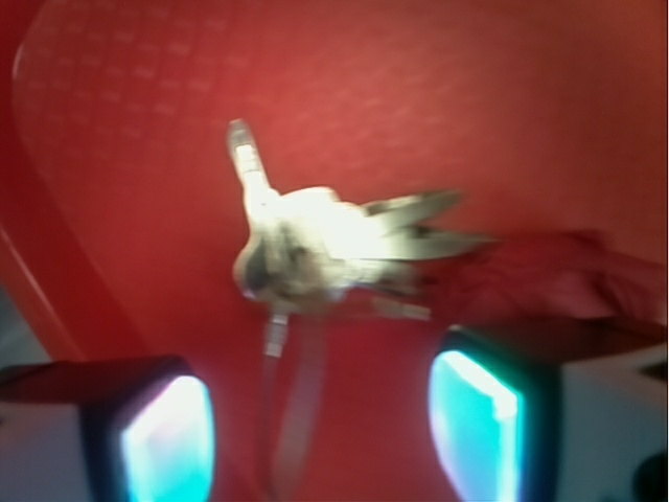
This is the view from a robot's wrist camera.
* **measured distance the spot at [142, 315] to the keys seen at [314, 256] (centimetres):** 5.4
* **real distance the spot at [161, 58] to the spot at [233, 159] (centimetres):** 3.0
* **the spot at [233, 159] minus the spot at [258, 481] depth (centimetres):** -2.0
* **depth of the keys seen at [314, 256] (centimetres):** 8.4
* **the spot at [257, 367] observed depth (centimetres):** 9.9
